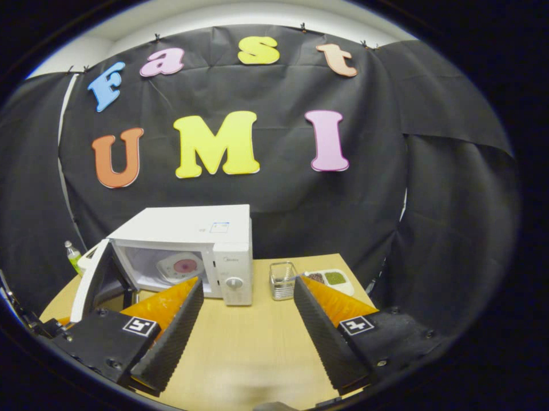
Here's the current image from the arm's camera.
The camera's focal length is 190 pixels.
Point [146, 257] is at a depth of 52 centimetres.
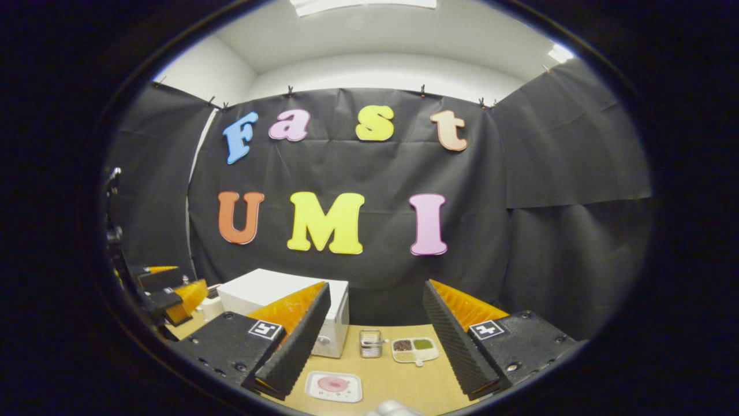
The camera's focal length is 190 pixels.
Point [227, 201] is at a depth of 77 centimetres.
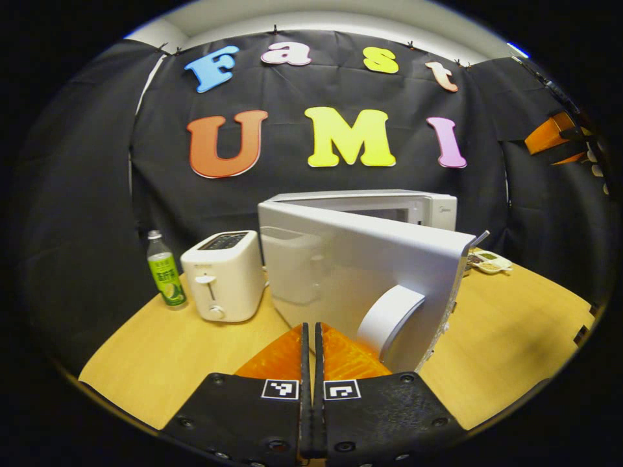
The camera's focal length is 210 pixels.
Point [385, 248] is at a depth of 13 centimetres.
